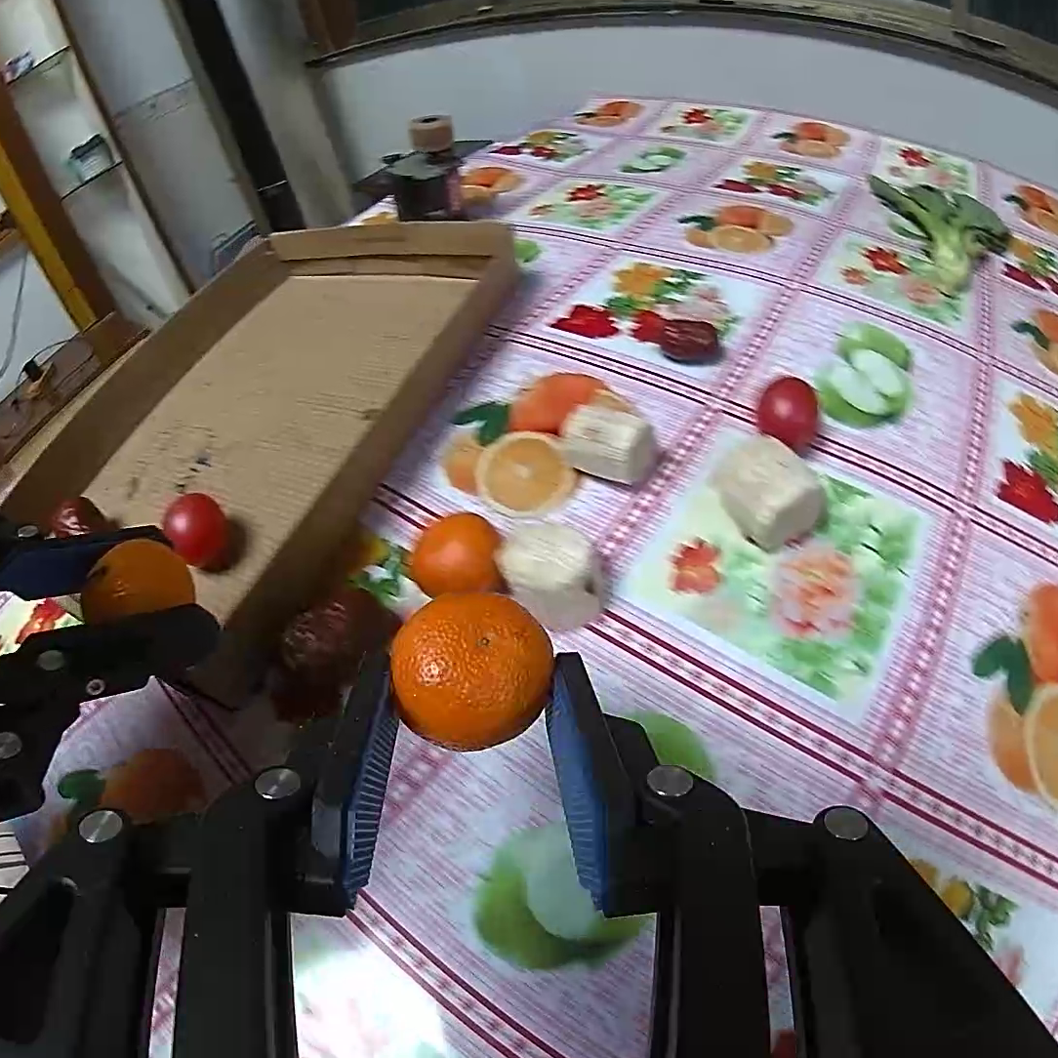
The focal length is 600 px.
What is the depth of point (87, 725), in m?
0.204
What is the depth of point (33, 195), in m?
1.353
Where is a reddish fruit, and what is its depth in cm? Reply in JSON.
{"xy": [194, 523], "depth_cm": 23.2}
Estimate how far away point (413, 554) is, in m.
0.210
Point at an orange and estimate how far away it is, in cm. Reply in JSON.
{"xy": [470, 660], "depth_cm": 10.6}
